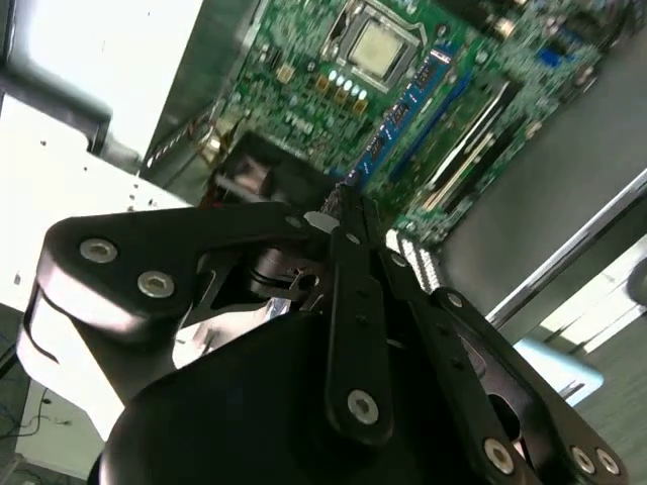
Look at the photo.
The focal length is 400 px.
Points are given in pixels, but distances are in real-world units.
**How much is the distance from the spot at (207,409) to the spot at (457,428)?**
4.3 centimetres.

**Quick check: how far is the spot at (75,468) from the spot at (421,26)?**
260.2 centimetres.

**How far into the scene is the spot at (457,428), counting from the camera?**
7.0 centimetres.

